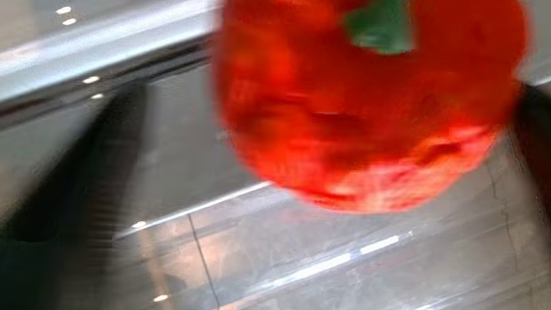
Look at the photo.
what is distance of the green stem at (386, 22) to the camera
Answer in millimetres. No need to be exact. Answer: It's 96 millimetres away.
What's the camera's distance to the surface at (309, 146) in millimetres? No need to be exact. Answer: I'd say 106 millimetres.
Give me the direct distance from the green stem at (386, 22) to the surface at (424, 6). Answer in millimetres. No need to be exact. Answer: My estimate is 12 millimetres.
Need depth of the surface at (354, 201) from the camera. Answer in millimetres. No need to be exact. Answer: That's 111 millimetres.
